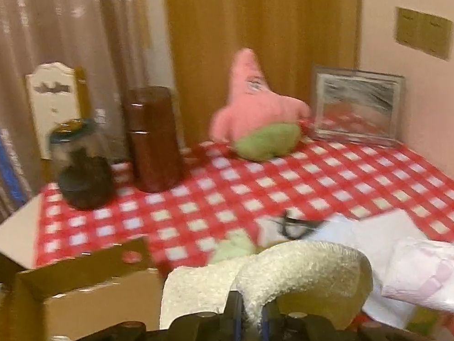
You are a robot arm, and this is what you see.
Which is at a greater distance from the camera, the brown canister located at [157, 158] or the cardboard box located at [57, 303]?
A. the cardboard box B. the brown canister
B
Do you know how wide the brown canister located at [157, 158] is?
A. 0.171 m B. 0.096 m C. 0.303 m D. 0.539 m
B
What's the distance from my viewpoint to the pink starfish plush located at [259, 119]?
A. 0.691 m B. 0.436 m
A
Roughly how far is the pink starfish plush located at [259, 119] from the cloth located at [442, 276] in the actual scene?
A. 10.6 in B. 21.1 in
B
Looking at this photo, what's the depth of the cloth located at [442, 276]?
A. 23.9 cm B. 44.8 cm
A
